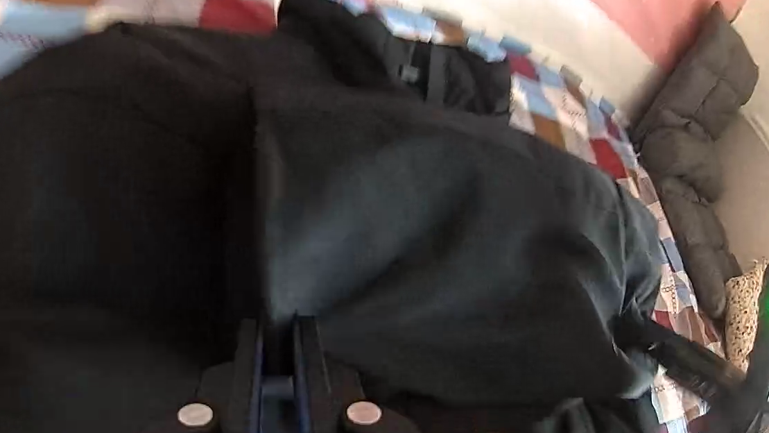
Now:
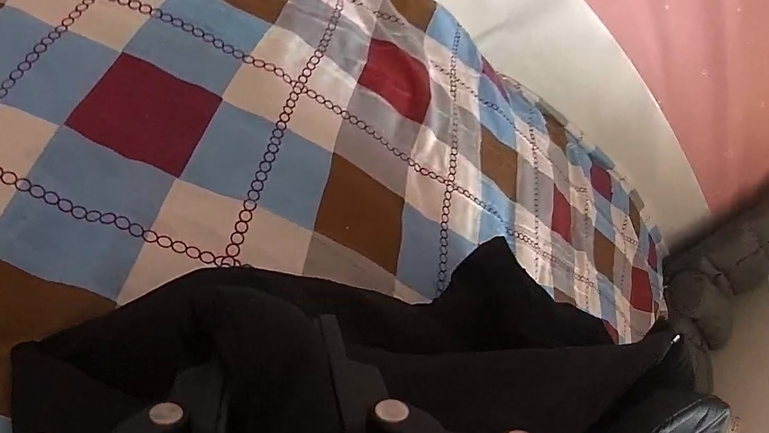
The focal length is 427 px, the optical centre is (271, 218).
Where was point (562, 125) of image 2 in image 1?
[457, 24]
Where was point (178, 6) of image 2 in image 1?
[8, 24]
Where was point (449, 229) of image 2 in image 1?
hidden
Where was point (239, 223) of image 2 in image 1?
hidden
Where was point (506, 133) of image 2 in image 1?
hidden
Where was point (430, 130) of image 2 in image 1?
hidden
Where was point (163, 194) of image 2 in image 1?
hidden
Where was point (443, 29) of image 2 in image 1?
out of view
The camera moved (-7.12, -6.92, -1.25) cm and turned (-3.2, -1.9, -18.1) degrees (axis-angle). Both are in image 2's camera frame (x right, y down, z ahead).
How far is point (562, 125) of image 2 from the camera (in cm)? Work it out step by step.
In image 1: (457, 24)
Lens distortion: too large to triangulate
Depth by eye: about 52.3 cm
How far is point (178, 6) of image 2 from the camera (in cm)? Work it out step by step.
In image 1: (8, 24)
Lens distortion: too large to triangulate
Depth by eye: about 26.0 cm
